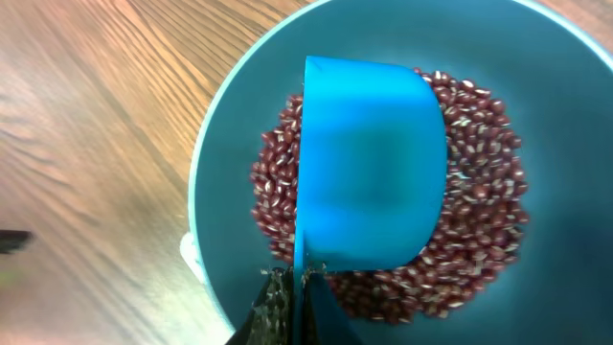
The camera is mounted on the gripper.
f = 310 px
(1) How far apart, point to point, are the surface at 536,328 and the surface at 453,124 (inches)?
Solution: 3.6 in
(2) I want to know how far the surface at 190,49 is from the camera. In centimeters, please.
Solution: 26.2 cm
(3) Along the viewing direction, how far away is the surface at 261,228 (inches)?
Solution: 6.8 in
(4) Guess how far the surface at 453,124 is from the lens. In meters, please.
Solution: 0.152 m
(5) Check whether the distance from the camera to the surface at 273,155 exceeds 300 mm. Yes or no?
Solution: no
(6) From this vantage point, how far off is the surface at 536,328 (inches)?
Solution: 4.8 in
